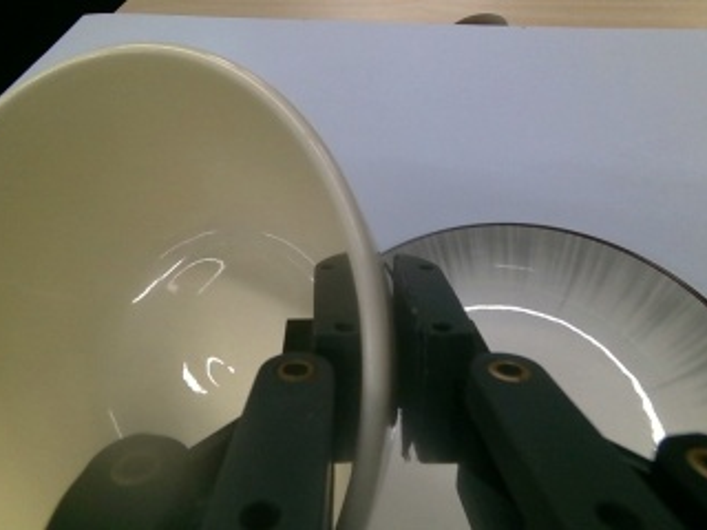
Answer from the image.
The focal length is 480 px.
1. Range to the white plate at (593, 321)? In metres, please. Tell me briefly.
The estimated depth of the white plate at (593, 321) from the camera is 0.211m.
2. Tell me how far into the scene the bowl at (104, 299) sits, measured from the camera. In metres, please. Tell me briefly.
The bowl at (104, 299) has a depth from the camera of 0.174m.
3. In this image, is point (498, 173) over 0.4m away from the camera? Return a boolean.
false
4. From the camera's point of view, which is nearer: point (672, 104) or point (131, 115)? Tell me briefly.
Checking point (672, 104) against point (131, 115), the one with less depth is point (131, 115).
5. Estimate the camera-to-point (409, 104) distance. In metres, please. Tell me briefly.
The range from the camera to point (409, 104) is 0.327m.
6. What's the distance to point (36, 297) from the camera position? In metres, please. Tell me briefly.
The distance between the lens and point (36, 297) is 0.169m.
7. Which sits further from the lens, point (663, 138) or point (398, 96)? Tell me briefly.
From the camera's viewpoint, the farther of point (398, 96) and point (663, 138) is point (398, 96).
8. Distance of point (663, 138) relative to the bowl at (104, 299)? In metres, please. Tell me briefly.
Straight-line distance, the bowl at (104, 299) to point (663, 138): 0.276m.
